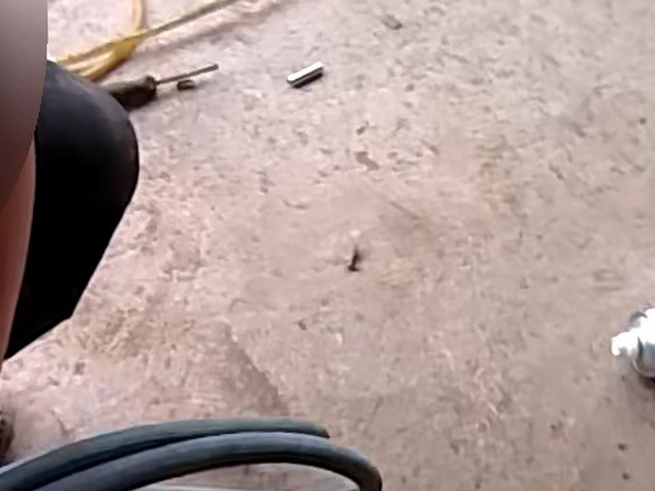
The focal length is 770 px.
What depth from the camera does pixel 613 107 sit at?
946 millimetres

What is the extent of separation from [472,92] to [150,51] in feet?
1.348

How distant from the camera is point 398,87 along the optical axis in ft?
3.126

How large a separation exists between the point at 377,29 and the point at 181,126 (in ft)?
0.987

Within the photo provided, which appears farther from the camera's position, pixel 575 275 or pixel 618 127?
pixel 618 127

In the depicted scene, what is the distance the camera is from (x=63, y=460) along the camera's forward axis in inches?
16.25

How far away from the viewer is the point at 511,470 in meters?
0.710

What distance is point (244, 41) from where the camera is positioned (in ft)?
3.224

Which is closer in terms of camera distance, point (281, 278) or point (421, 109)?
point (281, 278)

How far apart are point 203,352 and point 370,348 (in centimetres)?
16.3

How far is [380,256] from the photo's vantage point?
2.702 feet

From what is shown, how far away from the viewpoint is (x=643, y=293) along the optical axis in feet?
2.663

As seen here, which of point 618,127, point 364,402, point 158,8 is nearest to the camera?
point 364,402

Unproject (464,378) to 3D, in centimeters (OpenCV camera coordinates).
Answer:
(13.3, 12.7, 75.7)

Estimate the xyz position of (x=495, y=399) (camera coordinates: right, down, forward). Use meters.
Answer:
(0.161, 0.145, 0.747)

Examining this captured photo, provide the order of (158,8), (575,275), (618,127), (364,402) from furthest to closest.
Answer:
(158,8), (618,127), (575,275), (364,402)

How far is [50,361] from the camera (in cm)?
74.7

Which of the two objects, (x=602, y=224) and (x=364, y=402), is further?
(x=602, y=224)

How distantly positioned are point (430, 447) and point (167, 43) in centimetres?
58.7

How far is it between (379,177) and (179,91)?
267 mm

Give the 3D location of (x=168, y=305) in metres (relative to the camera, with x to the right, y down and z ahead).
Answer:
(-0.158, 0.058, 0.786)

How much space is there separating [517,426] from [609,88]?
47.2cm

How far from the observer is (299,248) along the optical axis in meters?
0.827
